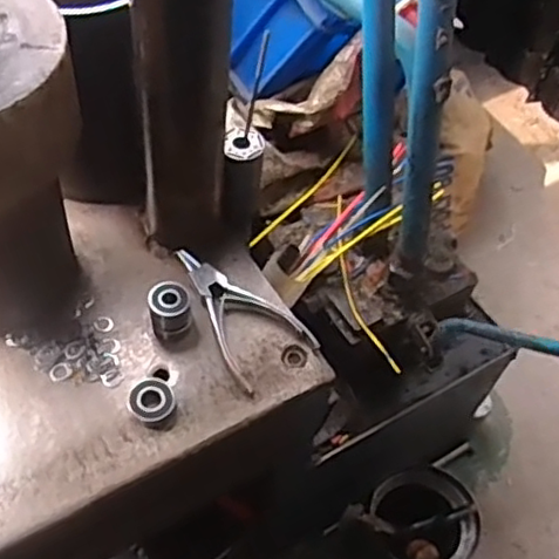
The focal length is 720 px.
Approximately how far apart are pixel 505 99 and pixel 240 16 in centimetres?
84.6

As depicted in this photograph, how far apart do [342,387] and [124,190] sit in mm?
289

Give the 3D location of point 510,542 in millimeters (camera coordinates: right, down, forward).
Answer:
(293, 336, 922)

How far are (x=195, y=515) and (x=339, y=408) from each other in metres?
0.261

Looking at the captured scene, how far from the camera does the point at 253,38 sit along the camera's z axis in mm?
822

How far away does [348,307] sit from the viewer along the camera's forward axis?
0.693 metres

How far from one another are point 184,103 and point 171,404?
0.694ft

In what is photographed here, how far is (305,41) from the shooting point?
0.783 m

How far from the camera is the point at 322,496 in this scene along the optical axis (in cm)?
92.9

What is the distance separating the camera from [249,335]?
0.566 meters

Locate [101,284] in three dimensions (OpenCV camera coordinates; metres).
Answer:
(-0.144, 0.004, 0.577)

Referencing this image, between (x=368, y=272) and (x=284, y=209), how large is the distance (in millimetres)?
125

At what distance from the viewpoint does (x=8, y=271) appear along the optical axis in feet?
1.584

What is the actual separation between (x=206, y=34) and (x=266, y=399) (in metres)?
0.255

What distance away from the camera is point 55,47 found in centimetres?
40.9

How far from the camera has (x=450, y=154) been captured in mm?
1107

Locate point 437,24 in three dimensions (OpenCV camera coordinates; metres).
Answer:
(0.107, -0.174, 0.513)

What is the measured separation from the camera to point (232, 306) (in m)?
0.574
